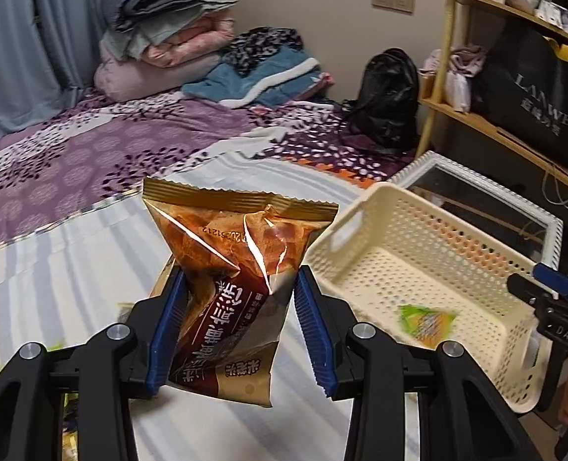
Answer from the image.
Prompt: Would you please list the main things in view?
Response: There is a brown snack bag, a cream basket holding a small green packet, gripper fingers, patterned purple fabric, folded bedding, a black bag and a wooden shelf.

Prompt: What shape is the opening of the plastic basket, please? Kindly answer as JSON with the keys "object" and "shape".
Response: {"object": "plastic basket", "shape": "rectangular with rounded corners"}

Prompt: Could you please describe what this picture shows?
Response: A gripper with black and blue fingers is around a shiny brown and gold snack bag above a striped light-coloured surface, with a cream plastic basket to the right and a patterned purple cloth behind.

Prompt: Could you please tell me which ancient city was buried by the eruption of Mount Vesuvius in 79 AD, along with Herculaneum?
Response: Pompeii

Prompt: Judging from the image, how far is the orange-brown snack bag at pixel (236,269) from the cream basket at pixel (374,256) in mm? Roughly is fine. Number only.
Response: 355

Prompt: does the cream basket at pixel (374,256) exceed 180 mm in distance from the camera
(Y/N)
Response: Y

